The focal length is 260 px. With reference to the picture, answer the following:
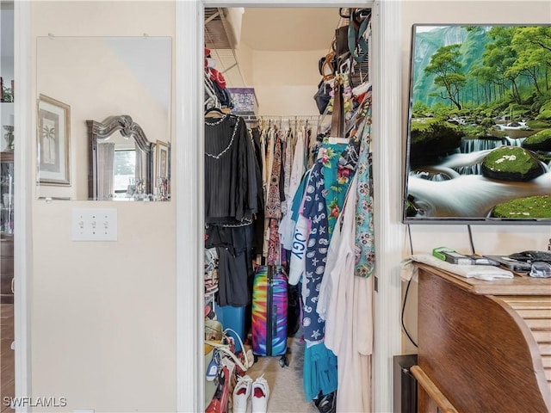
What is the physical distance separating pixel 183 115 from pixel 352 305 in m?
1.03

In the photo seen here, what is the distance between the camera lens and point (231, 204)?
1.54 meters

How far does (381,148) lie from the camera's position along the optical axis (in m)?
0.97

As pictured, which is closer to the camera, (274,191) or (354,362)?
(354,362)

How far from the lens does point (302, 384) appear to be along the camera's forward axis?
1.73m

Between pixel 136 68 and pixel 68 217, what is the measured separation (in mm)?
607

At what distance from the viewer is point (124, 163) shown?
972 mm

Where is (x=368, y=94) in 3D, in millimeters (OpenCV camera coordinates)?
(399, -480, 1109)

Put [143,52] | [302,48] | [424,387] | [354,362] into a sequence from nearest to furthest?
1. [424,387]
2. [143,52]
3. [354,362]
4. [302,48]

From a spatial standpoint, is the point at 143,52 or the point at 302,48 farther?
the point at 302,48

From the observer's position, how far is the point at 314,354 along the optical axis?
55.0 inches

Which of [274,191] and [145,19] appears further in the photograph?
[274,191]

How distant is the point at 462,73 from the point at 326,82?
0.95 m

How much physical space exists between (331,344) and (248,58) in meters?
2.66

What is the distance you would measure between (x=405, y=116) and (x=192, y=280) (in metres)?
1.00

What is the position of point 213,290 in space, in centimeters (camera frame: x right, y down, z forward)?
(-39, 53, 163)

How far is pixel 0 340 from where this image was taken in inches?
41.1

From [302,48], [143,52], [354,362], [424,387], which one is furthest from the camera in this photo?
[302,48]

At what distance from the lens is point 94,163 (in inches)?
38.2

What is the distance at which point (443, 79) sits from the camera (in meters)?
0.85

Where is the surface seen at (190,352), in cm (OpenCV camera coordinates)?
(-32, 55, 97)

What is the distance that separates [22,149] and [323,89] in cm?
162

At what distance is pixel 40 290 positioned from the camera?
3.21 feet
